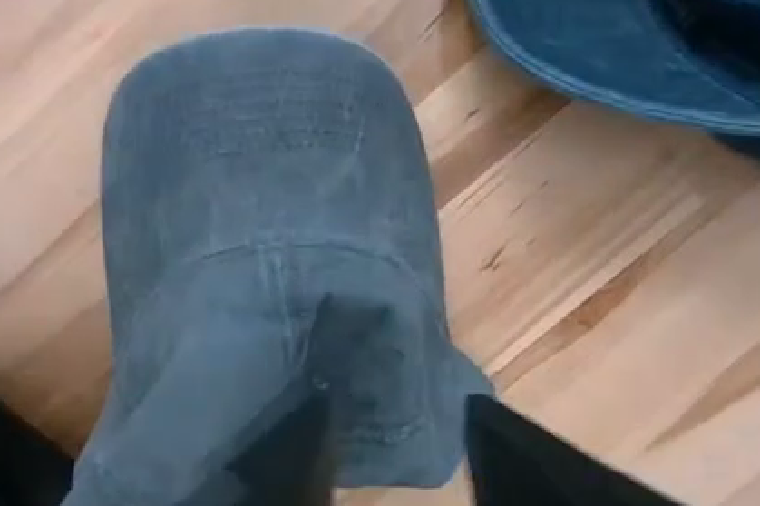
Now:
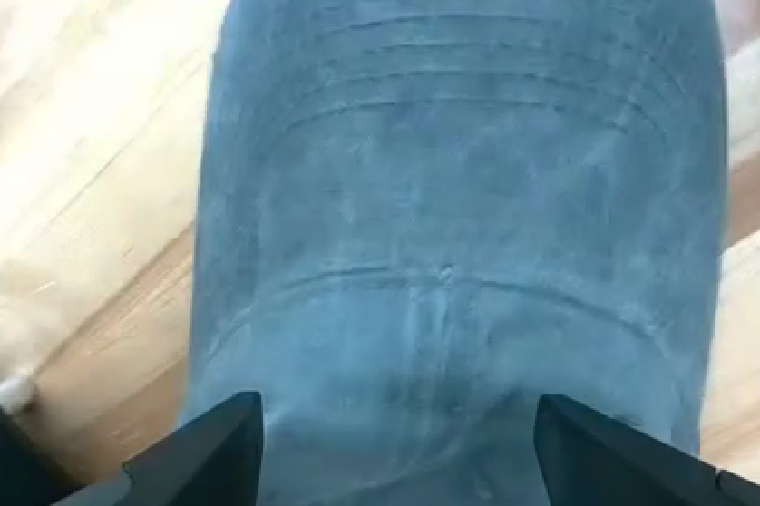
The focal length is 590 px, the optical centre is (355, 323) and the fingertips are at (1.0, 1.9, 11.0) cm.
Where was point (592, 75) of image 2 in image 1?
[336, 125]
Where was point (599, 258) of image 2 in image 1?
[361, 224]
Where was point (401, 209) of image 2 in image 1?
[246, 211]
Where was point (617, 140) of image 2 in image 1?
[357, 158]
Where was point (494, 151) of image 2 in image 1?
[291, 172]
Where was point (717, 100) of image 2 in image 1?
[411, 130]
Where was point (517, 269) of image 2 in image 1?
[316, 235]
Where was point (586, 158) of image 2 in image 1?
[342, 169]
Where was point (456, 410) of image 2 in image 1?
[302, 314]
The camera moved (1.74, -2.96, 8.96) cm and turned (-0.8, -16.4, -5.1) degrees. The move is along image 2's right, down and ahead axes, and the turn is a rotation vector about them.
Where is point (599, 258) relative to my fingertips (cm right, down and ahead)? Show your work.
Same point in image 1: (361, 224)
Lens distortion: small
With the camera's turn undone = (361, 224) rotated by (0.8, 16.4, 5.1) degrees = (545, 219)
Shift in x = 545 - 599 = -54 px
Pixels from centre = 545 - 355 = 190 px
Depth = (focal length × move right - pixels from centre × move ahead) / shift = (590 × 1.74 - 190 × 8.96) / (-54) = (1026.6 - 1702.4) / (-54) = -675.8 / (-54) = 12.5 cm
Right of the camera = (x - centre x) × depth / focal length = (599 - 355) × 12.5 / 590 = 5.2 cm
Down from the camera = (y - centre y) × depth / focal length = (258 - 323) × 12.5 / 590 = -1.4 cm
Offset = (right, down, depth) - fingertips = (5.2, -1.4, 12.5) - (1.0, 1.9, 11.0) = (4.2, -3.3, 1.5) cm
Is that point where the fingertips would close? no
